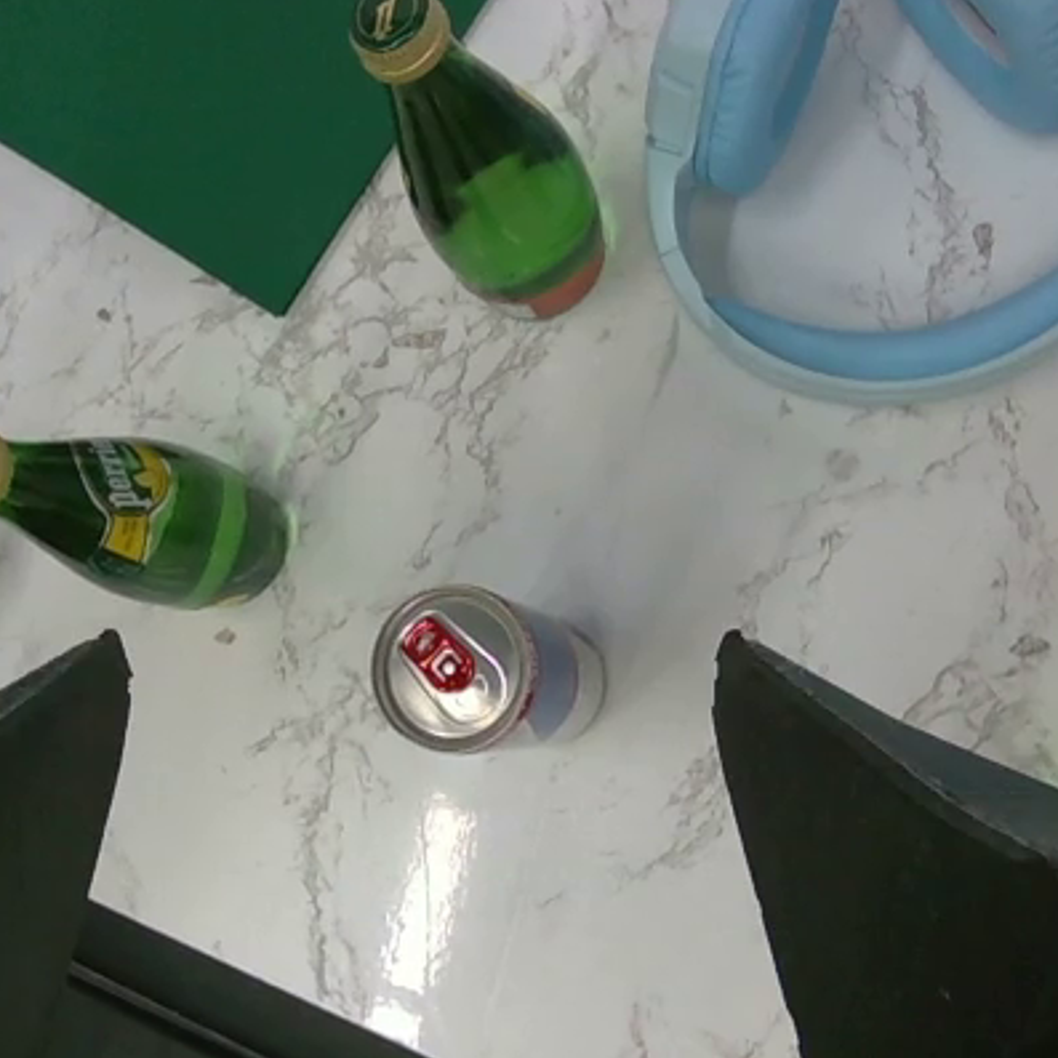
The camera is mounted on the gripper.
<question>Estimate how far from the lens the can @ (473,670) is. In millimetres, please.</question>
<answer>Around 315 millimetres.</answer>
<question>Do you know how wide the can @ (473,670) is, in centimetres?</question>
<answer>I'd say 4.6 centimetres.</answer>
